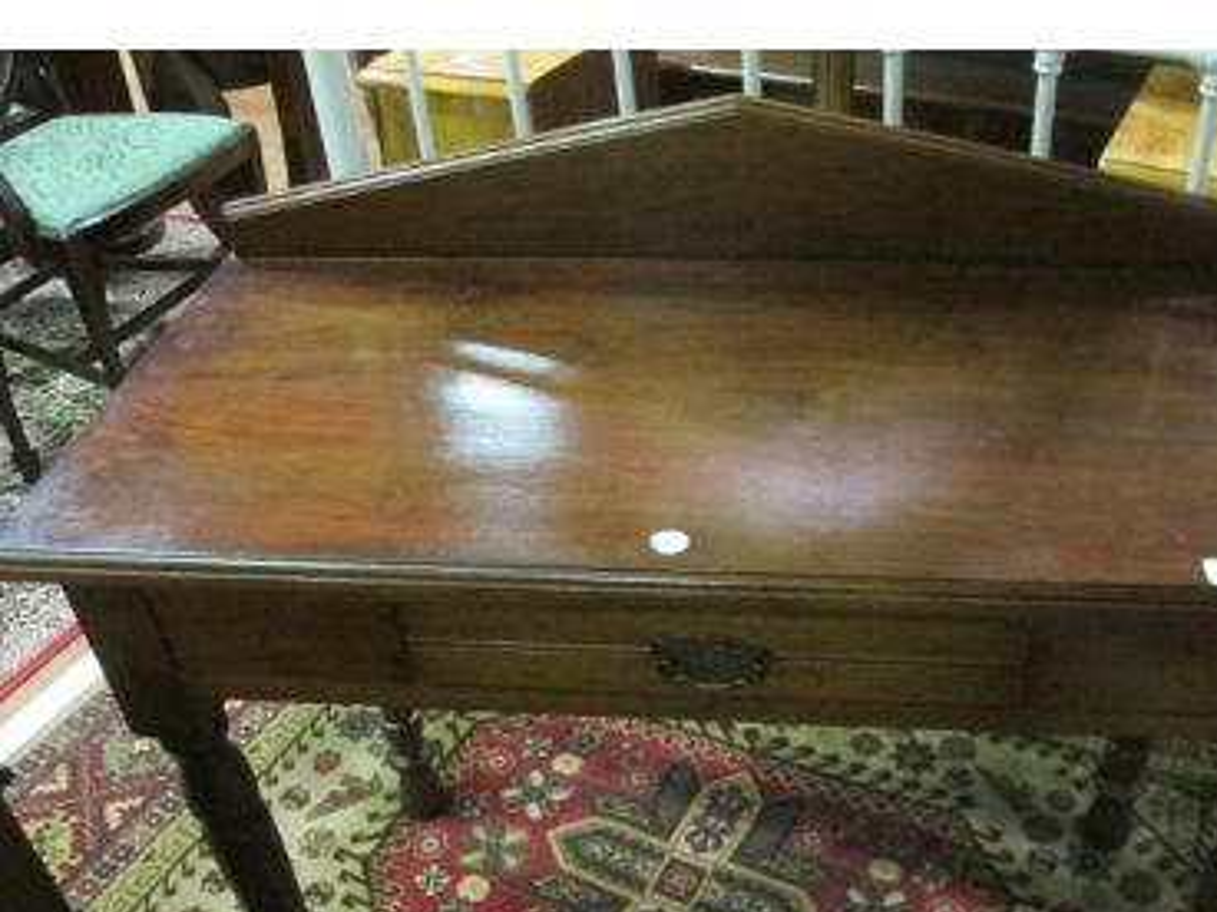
Q1. For this image, determine the depth of the brass drawer handle. Reply in plain English.
A1. The camera is 1.41 m from the brass drawer handle.

Q2. How long is the brass drawer handle? Reply in plain English.
A2. It comes to about 0.09 m.

